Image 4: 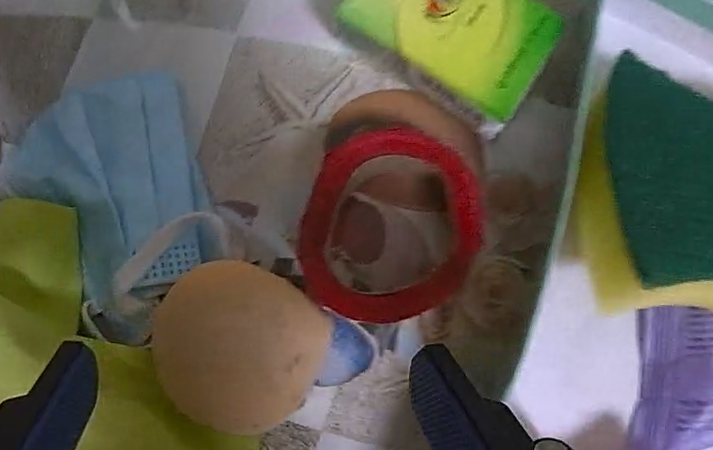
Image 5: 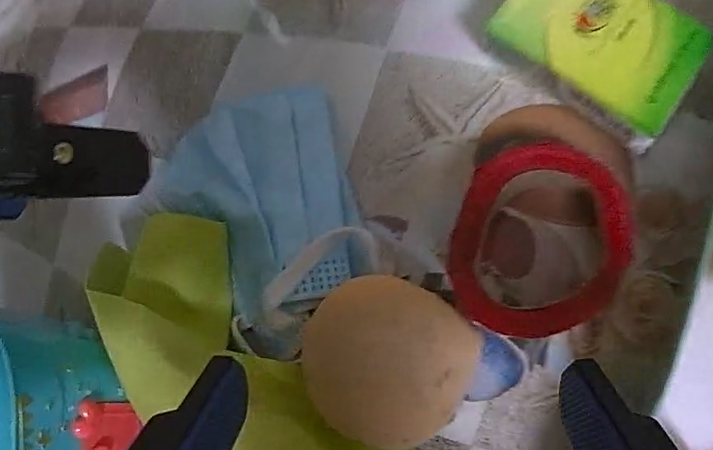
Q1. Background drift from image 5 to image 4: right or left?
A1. left

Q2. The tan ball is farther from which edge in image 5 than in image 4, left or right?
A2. left

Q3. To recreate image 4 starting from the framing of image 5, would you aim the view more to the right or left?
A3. right

